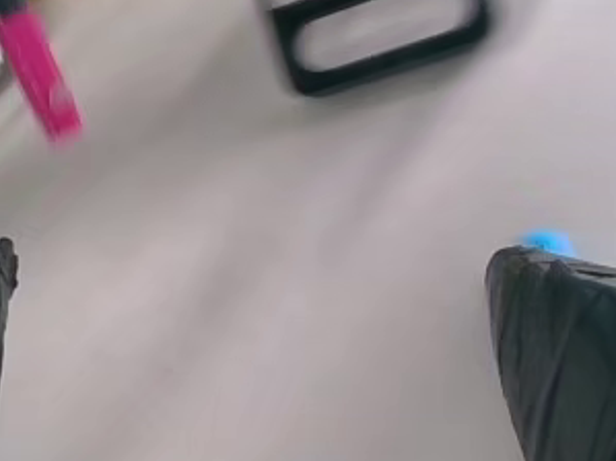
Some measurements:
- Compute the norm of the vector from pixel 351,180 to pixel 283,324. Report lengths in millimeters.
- About 57 millimetres.
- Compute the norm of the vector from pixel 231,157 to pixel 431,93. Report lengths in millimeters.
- About 75 millimetres.
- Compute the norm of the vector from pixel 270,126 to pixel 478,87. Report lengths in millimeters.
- About 75 millimetres.
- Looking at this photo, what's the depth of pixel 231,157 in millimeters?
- About 306 millimetres.
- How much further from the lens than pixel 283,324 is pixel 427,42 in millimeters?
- About 45 millimetres.
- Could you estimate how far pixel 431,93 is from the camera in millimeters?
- About 290 millimetres.
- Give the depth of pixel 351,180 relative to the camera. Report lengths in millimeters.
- About 277 millimetres.
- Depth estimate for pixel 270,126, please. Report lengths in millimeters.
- About 309 millimetres.
